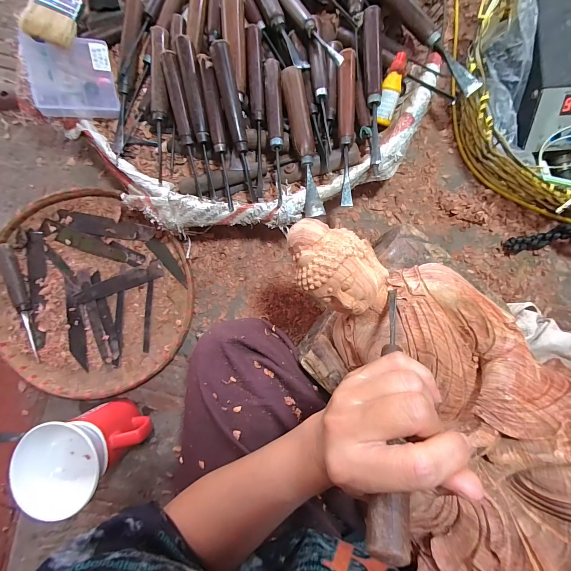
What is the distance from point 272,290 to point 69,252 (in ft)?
1.025

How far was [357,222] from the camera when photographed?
1.386 ft

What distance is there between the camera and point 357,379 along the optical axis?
0.604ft

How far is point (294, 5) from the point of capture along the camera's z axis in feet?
1.147

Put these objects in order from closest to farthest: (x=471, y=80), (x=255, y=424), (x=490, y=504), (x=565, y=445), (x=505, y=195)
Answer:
(x=565, y=445)
(x=490, y=504)
(x=255, y=424)
(x=471, y=80)
(x=505, y=195)

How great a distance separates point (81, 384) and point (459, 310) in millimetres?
512

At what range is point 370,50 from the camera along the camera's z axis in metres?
0.340

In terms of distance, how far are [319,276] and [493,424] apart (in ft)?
0.568

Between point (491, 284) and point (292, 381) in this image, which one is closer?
point (292, 381)

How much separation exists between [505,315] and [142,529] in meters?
0.348

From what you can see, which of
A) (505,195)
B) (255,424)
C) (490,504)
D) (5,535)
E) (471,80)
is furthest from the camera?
(5,535)

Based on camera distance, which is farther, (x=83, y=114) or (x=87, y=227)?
(x=87, y=227)

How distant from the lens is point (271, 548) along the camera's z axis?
0.289 meters

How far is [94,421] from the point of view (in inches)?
14.76

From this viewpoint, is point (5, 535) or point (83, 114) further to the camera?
point (5, 535)

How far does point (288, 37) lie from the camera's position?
13.90 inches

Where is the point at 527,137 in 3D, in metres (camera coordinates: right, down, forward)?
(0.297, -0.181, 0.357)

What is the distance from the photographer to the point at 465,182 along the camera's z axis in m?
0.414

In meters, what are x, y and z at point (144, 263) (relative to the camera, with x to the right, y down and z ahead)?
(-0.209, -0.033, 0.432)

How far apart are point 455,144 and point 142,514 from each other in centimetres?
56.4

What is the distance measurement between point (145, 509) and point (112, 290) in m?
0.291

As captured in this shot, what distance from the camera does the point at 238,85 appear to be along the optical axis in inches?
13.60

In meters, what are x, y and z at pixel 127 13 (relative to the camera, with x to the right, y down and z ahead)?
(-0.186, -0.319, 0.342)
